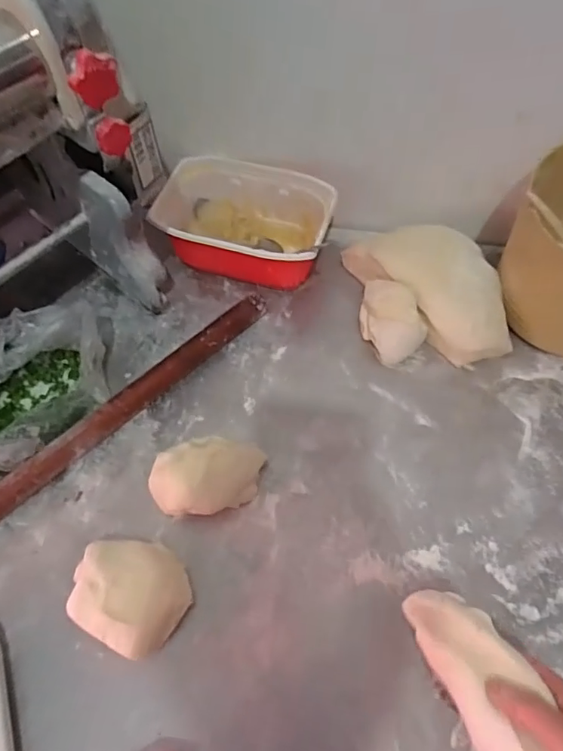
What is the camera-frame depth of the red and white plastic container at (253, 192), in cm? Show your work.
Edges: (158, 196), (324, 239)
Real size parallel to the image plane: about 21.3 cm
Size in the image = sqrt((324 - 158)^2 + (239 - 196)^2) = 171 px
Focal length: about 520 px
Distance = focal length * real size / size in the image = 520 * 21.3 / 171 = 64.8 cm
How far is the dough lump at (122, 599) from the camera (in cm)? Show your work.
Edges: (84, 552), (182, 619)
Real size parallel to the image plane: about 10.6 cm
Size in the image = sqrt((182 - 84)^2 + (619 - 552)^2) = 119 px
Distance = focal length * real size / size in the image = 520 * 10.6 / 119 = 46.3 cm
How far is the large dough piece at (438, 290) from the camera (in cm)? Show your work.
Edges: (375, 235), (509, 353)
Real size parallel to the image plane: about 21.1 cm
Size in the image = sqrt((509 - 375)^2 + (353 - 235)^2) = 179 px
Distance = focal length * real size / size in the image = 520 * 21.1 / 179 = 61.3 cm
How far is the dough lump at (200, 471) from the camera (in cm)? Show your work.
Edges: (148, 477), (259, 474)
Real size parallel to the image plane: about 10.9 cm
Size in the image = sqrt((259 - 148)^2 + (477 - 474)^2) = 111 px
Distance = focal length * real size / size in the image = 520 * 10.9 / 111 = 51.1 cm
